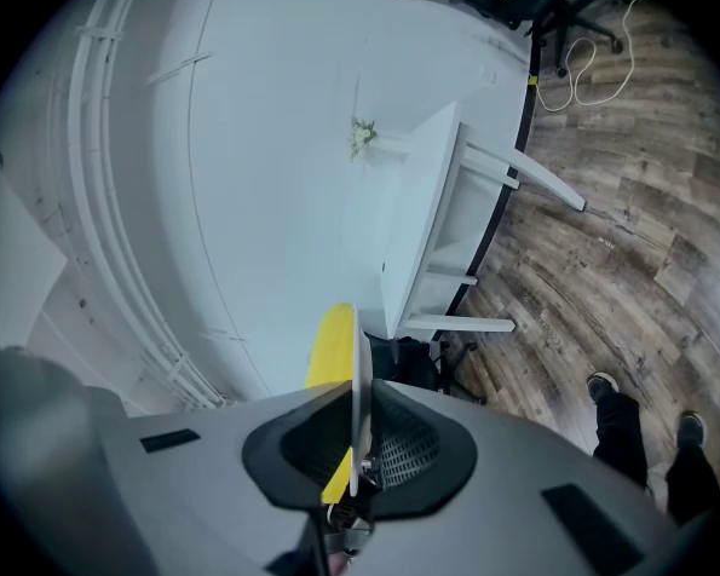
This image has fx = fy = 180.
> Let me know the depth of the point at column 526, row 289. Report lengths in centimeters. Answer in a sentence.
It's 85.6 cm away.
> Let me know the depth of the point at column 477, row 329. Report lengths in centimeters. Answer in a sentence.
It's 88.7 cm away.
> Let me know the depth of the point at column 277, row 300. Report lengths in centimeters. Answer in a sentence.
It's 152.6 cm away.
